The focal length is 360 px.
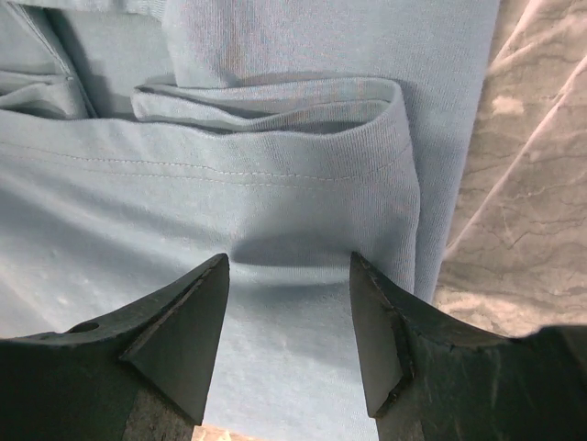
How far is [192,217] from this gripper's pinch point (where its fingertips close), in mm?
47

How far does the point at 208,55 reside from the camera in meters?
0.115

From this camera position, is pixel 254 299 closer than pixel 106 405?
No

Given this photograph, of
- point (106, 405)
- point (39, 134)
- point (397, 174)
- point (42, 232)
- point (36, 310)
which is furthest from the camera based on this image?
point (36, 310)

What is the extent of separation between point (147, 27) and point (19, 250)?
164 mm

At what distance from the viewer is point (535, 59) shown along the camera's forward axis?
3.89 inches

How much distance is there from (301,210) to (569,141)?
0.089 m

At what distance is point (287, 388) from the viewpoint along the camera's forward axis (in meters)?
0.189

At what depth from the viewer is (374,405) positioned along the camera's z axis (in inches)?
3.81

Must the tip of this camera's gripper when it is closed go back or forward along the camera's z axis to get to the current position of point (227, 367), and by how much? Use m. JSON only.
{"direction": "forward", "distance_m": 0.049}

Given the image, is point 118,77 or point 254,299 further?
point 254,299

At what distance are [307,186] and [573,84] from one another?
0.277 ft

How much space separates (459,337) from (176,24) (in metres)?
0.116

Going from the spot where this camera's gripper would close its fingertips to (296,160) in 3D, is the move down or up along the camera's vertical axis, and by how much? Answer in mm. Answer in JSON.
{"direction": "up", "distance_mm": 39}

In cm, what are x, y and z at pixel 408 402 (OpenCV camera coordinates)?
(2.1, 3.6, 6.9)

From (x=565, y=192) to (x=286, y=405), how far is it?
0.537 feet

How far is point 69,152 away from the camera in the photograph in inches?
6.09

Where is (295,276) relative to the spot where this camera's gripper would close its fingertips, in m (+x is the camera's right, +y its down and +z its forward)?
(0.003, 0.007, 0.009)

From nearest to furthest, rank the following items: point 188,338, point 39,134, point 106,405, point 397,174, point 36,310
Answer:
1. point 106,405
2. point 188,338
3. point 397,174
4. point 39,134
5. point 36,310

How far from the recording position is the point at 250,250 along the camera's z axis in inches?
6.13

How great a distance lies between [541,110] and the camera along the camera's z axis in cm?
10.4

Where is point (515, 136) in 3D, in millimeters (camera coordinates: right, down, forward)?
(66, -25, 110)

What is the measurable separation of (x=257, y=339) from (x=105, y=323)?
0.115 meters

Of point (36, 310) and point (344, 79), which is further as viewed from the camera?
point (36, 310)

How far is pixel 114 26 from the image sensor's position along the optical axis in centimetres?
13.0

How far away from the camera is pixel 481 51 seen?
0.324ft

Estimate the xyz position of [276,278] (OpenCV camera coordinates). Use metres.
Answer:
(-0.011, 0.027, 0.163)
